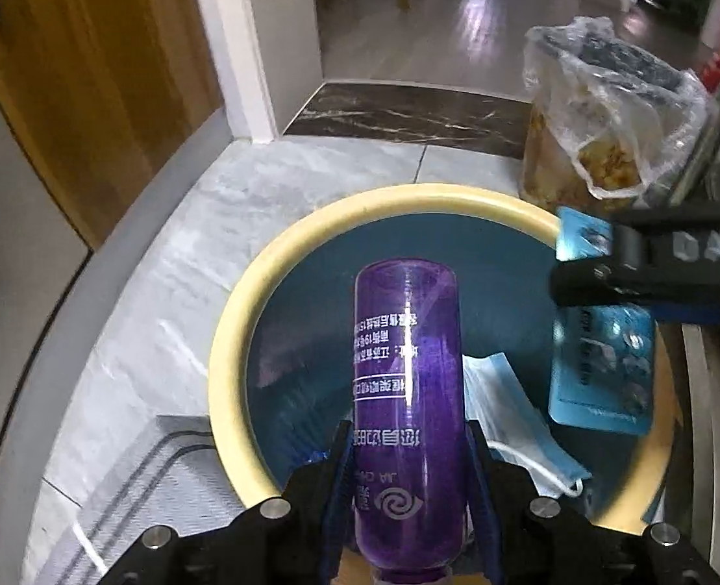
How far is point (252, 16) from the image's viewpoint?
59.3 cm

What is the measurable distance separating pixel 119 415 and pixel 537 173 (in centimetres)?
71.0

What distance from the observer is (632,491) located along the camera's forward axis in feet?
0.454

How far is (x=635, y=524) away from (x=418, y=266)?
156 mm

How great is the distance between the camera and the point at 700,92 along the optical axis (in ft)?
1.108

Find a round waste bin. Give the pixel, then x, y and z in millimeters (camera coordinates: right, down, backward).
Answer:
(230, 328), at (-70, 18, -208)

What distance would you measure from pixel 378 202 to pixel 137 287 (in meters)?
0.521

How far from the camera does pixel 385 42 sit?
1170mm

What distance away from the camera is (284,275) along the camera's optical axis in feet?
0.797

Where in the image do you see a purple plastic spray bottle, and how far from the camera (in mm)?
(409, 380), 102 mm

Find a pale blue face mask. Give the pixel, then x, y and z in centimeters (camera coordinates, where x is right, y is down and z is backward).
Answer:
(509, 425), at (11.4, 10.1, -27.8)

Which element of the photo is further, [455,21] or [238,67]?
[455,21]

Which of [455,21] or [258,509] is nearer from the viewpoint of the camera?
[258,509]

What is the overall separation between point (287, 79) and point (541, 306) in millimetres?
766

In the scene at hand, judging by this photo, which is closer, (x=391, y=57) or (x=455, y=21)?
(x=391, y=57)

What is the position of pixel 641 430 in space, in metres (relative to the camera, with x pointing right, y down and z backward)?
(0.118, 0.056, -0.131)

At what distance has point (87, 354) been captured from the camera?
535 millimetres

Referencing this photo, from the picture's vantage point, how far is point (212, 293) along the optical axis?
1.908 feet

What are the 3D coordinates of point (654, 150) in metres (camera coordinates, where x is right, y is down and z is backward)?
(0.358, -0.193, -0.380)

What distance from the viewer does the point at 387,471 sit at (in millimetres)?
94
